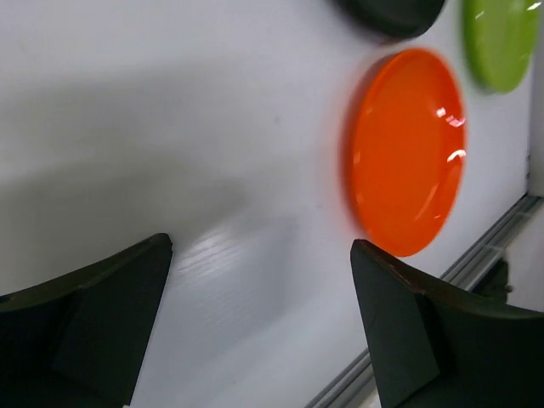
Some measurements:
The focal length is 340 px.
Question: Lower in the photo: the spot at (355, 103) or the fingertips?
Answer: the fingertips

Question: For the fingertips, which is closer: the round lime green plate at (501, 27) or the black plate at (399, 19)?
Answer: black plate

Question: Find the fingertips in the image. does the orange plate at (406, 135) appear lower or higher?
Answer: higher

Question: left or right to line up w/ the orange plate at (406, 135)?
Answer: right

